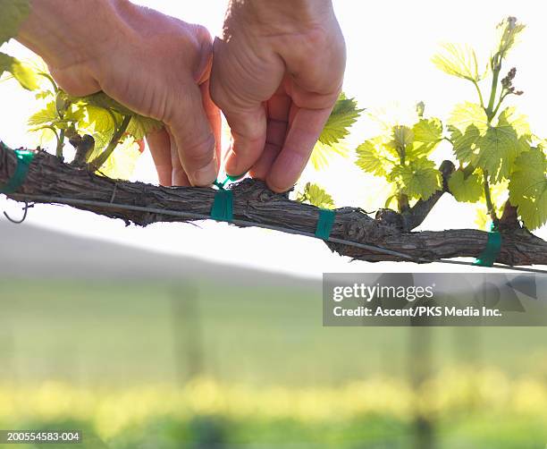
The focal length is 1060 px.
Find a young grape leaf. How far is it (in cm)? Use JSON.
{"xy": [488, 139], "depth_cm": 69.0}
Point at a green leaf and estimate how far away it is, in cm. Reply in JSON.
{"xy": [118, 112], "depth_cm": 65.7}
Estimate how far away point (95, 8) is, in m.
0.63
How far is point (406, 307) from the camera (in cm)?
78.2
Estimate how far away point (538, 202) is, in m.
0.70
